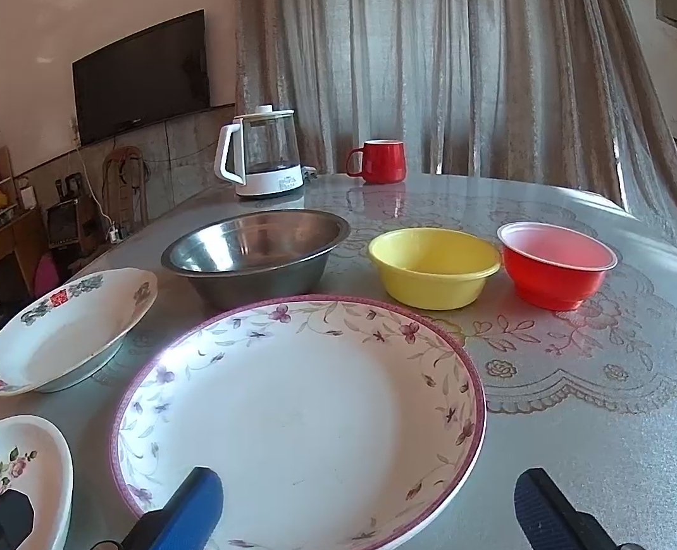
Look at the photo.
### So how far is the purple-rimmed floral plate at column 300, row 430 from the grey round table at column 661, row 424, in centimetres? Leave out the unit.
23.5

### The purple-rimmed floral plate at column 300, row 430 or the steel bowl at column 256, row 256: which one is farther away from the camera?
steel bowl

### Tell me the distance from the camera to the grey round table at column 661, row 424. In centimetres, please. Leave out the unit.
17.6

### Who's closer to the camera, point column 97, row 105 or point column 611, row 190?
point column 611, row 190

### How far into the scene is point column 562, row 161, counting from the camera, in centimetres? Leave out the unit.
158.9

### What depth would a depth sensor at the camera report for point column 548, row 325, in centimetres? Leave out the unit.
29.0

### Is point column 190, row 45 out past 90 centimetres from the camera? Write 1 for yes and 0 for no.
1

